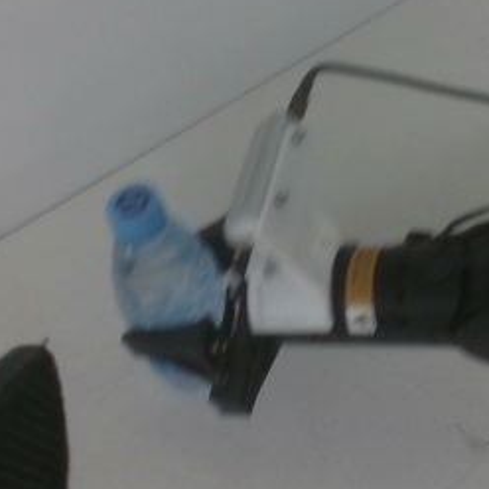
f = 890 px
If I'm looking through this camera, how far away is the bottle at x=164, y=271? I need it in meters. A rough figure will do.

approximately 0.48 m

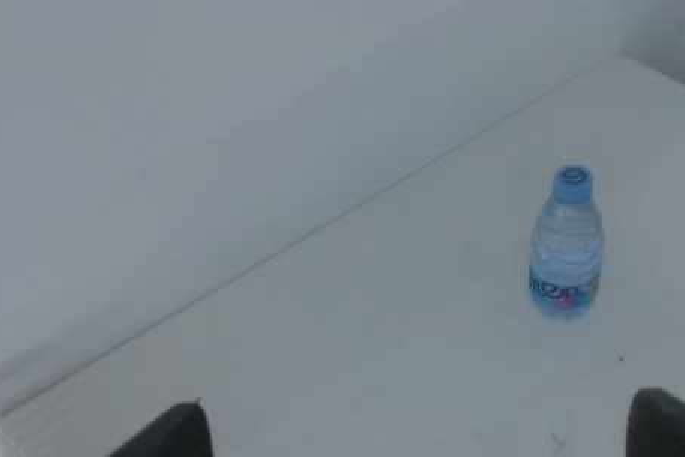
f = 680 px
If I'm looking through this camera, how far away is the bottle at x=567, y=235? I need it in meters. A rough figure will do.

approximately 0.56 m

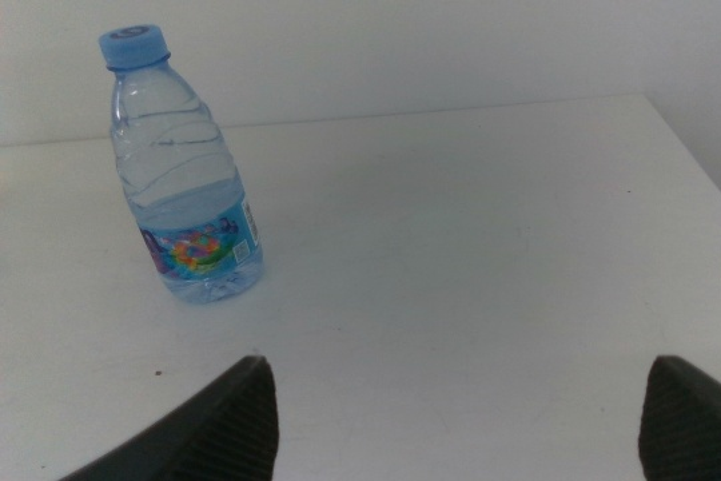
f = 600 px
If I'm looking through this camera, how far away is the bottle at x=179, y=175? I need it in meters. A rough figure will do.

approximately 0.34 m

